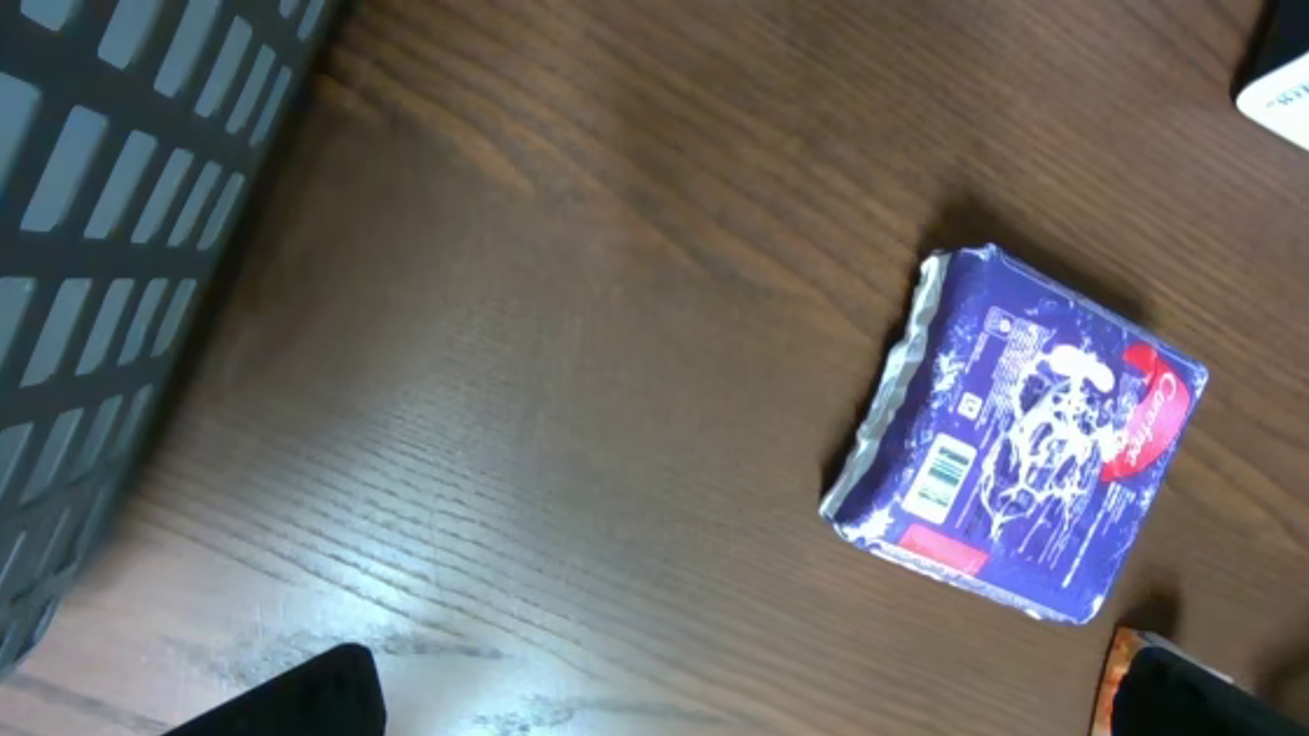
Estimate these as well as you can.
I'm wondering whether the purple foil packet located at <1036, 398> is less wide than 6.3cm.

no

